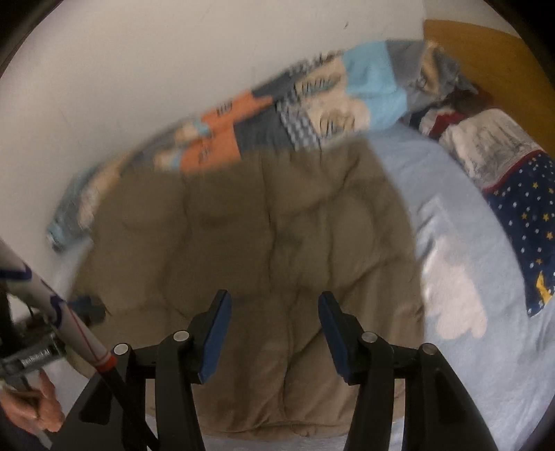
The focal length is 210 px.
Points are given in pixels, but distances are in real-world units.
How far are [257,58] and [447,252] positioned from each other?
91.8 centimetres

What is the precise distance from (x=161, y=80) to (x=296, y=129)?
0.757 m

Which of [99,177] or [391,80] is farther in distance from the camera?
[99,177]

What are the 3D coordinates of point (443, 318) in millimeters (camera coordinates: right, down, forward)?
(197, 92, 177)

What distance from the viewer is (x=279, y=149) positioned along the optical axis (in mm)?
438

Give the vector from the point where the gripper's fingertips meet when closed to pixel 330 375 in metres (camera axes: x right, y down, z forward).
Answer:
(0.050, 0.086, 0.030)

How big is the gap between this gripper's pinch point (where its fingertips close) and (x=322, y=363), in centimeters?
9.5

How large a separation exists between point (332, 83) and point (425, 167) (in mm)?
298

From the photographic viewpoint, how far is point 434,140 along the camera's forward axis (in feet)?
1.267

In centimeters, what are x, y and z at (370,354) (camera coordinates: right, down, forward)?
(3.6, 4.2, 6.5)

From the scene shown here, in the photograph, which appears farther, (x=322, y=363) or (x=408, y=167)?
(x=408, y=167)

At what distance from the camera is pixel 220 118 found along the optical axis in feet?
1.635

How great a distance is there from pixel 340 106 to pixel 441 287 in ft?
1.336

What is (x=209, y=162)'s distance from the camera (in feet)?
1.516

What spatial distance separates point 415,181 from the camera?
0.330 m

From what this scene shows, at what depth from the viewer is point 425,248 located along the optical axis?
0.783 feet

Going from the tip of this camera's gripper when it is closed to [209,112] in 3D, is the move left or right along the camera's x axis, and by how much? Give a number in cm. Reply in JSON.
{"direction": "left", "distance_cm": 19.8}

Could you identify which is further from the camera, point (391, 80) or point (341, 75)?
point (341, 75)

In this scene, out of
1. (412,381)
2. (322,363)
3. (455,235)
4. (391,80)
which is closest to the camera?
(412,381)

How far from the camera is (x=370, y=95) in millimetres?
359

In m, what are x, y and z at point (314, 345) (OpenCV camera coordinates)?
(0.038, 0.097, 0.178)

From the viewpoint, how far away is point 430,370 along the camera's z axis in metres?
0.052

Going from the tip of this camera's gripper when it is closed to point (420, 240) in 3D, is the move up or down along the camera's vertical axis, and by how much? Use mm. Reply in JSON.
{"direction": "up", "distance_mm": 35}

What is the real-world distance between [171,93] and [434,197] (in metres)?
1.030

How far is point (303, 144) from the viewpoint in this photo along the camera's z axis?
43.7 cm

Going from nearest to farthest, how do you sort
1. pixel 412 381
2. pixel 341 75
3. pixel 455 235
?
1. pixel 412 381
2. pixel 455 235
3. pixel 341 75

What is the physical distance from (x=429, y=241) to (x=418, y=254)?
1.16 inches
